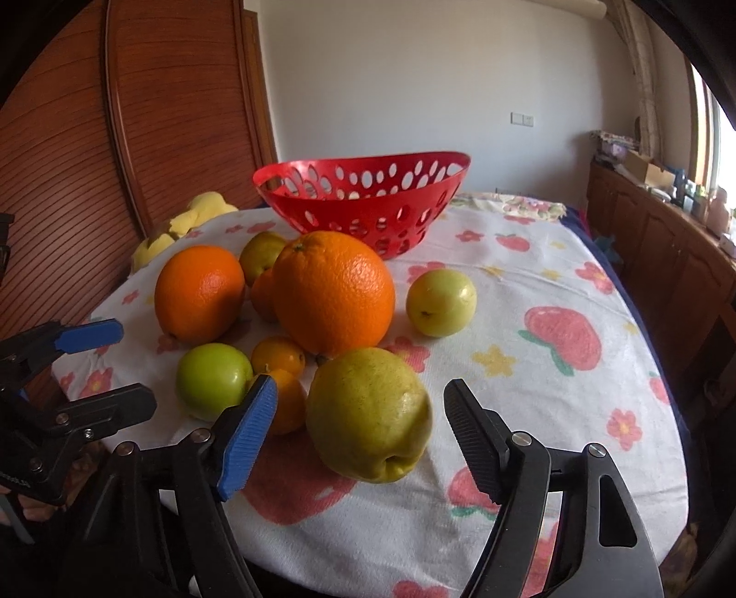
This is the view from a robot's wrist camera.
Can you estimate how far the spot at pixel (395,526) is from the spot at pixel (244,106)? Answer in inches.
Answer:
59
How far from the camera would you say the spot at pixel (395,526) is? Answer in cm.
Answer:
10
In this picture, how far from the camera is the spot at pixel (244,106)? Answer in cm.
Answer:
101
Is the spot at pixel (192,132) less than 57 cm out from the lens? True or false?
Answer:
false
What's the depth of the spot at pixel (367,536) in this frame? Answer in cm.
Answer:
10
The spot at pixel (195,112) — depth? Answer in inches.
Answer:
30
